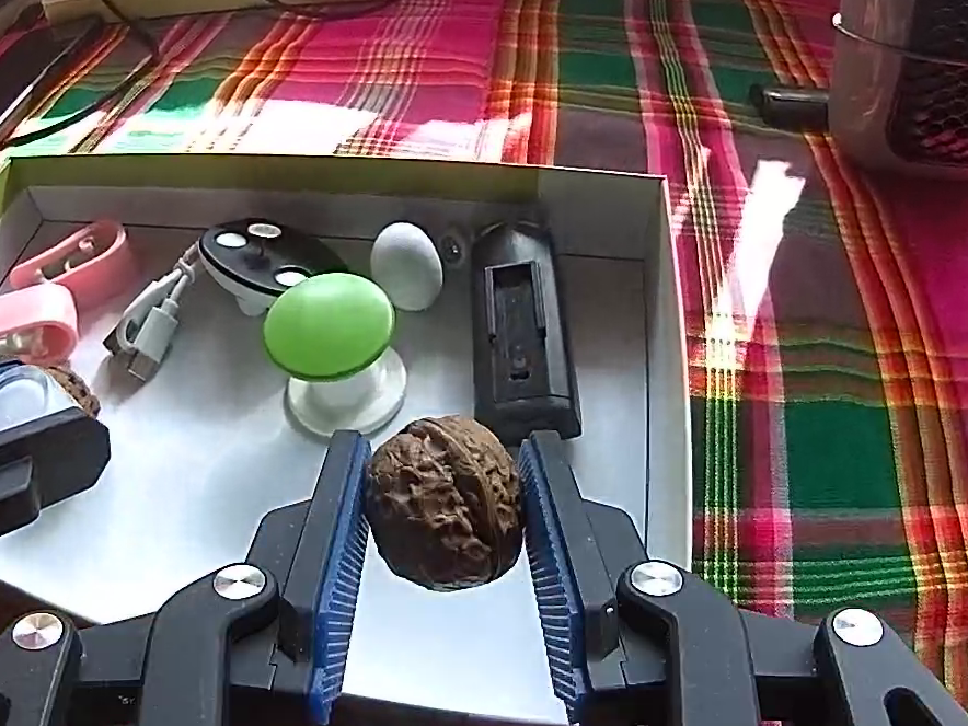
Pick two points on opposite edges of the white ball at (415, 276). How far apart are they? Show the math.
Real size ≈ 2.5 cm
Edge pixels: (380, 233), (435, 300)
Size in pixels = √((435 − 380)² + (300 − 233)²) = 87 px
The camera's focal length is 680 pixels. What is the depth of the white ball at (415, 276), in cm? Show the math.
Depth = focal length × real size / size in pixels = 680 × 2.5 / 87 = 19.5 cm
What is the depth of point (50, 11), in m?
0.392
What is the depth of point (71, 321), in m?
0.194
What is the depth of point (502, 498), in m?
0.104
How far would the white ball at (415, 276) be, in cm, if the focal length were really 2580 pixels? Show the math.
Depth = focal length × real size / size in pixels = 2580 × 2.5 / 87 = 74.1 cm
